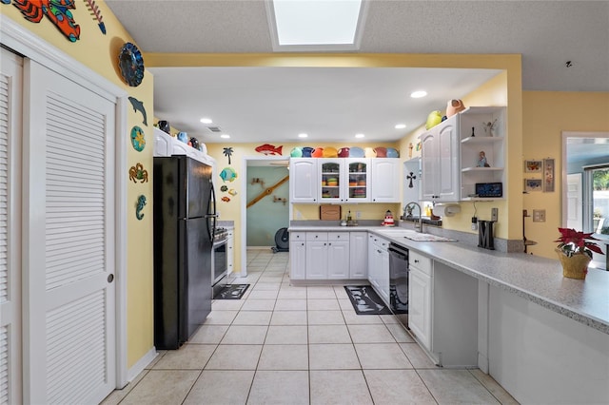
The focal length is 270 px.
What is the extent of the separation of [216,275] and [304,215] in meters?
1.84

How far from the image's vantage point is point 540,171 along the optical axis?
9.34 feet

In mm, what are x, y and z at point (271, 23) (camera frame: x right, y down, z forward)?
(-244, -1332, 2014)

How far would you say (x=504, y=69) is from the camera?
2.30 m

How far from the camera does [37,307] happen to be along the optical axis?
131 cm

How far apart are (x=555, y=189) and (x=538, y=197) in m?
0.19

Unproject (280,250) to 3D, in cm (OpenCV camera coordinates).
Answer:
(-68, 134, 755)

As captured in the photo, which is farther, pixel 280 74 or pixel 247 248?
pixel 247 248

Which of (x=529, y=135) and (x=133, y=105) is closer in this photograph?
(x=133, y=105)

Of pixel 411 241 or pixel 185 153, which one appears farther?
pixel 185 153

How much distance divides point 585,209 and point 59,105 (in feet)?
26.6

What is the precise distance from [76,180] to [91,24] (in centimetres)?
98

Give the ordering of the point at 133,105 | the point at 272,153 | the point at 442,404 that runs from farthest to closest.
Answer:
the point at 272,153, the point at 133,105, the point at 442,404

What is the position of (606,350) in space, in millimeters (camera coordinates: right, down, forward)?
(1434, 702, 1287)

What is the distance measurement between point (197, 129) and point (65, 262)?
10.0 feet

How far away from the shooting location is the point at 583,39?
82.4 inches

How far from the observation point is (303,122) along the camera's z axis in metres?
3.78

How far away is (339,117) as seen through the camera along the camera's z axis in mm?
3561

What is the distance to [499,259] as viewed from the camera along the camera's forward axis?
205 centimetres

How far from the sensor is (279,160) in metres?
4.91

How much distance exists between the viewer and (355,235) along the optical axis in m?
4.37

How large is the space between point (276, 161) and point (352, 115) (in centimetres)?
197

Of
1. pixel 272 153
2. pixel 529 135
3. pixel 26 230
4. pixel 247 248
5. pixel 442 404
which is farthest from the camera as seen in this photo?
pixel 247 248
